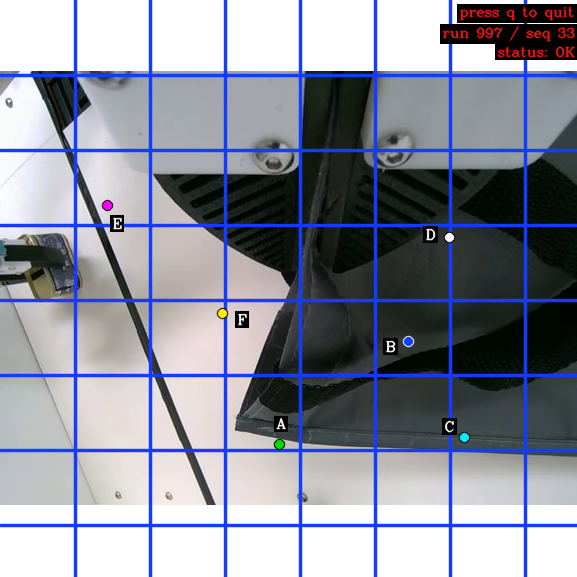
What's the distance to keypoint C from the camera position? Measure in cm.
Somewhere near 30.5 cm.

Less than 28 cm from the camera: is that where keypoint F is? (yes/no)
no

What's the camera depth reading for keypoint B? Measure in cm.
About 29.9 cm.

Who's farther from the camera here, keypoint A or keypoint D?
It's keypoint A.

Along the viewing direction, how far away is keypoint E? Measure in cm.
About 48.4 cm.

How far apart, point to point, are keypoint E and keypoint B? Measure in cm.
roughly 43.0 cm

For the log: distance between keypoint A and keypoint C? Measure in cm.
Roughly 21.9 cm in a straight line.

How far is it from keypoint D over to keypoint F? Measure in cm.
roughly 27.3 cm

